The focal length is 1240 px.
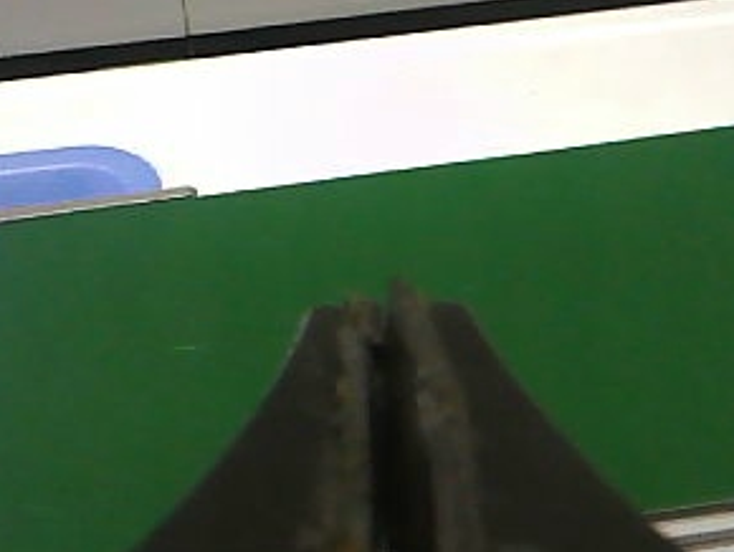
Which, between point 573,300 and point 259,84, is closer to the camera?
point 573,300

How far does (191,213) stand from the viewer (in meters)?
0.422

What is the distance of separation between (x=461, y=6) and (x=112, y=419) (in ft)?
1.089

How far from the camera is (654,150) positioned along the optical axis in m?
0.431

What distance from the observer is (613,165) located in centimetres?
42.7

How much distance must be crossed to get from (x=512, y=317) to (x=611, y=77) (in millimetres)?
231

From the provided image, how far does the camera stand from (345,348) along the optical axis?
0.363 feet

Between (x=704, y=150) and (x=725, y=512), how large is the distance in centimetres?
14.4

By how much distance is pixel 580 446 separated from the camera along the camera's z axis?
0.346 meters

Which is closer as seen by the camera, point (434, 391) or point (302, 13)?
point (434, 391)

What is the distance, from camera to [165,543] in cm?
7.9

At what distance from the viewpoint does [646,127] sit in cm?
54.5

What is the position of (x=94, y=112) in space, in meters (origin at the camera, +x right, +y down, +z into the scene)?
(-0.128, -0.077, 0.582)

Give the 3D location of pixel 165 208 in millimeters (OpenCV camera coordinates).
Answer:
(-69, -23, 425)

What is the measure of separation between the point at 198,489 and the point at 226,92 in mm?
514

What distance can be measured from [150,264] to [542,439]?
0.325 m

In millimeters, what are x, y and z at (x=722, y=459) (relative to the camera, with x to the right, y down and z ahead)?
(94, 48, 339)

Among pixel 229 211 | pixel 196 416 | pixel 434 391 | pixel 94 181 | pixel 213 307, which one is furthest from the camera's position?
pixel 94 181

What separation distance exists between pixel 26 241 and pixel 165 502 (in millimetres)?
118

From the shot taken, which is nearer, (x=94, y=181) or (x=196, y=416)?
(x=196, y=416)

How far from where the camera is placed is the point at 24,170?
0.506m

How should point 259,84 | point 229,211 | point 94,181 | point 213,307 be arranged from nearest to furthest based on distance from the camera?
point 213,307, point 229,211, point 94,181, point 259,84

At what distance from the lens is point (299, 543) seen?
78 mm
